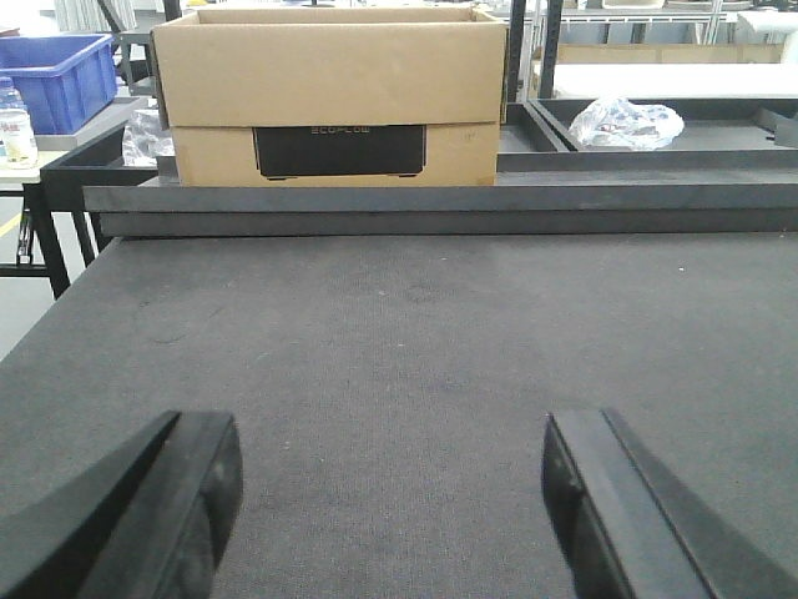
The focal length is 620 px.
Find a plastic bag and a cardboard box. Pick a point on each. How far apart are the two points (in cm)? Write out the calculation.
Plastic bag: at (614, 121), depth: about 163.0 cm
Cardboard box: at (283, 96), depth: about 84.6 cm
Difference across the image: about 74.8 cm
Depth difference = 163.0 - 84.6 = 78.4 cm
Total distance = sqrt(difference across the image^2 + depth difference^2) = sqrt(74.8^2 + 78.4^2) = 108.4 cm
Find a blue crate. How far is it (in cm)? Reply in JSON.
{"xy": [62, 74], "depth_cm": 145.2}
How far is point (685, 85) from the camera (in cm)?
211.7
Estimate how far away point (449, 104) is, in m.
0.865
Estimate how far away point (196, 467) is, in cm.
9.2
